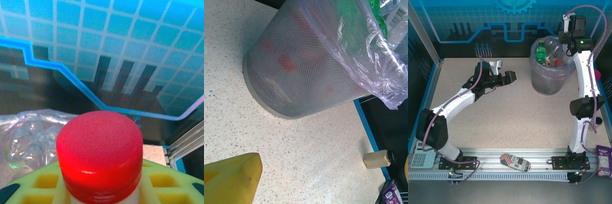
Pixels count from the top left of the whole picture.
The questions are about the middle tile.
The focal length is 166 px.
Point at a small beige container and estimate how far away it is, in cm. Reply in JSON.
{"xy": [377, 159], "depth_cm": 55.9}
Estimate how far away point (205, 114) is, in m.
0.268
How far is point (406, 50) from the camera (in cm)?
32.1
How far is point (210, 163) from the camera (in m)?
0.075
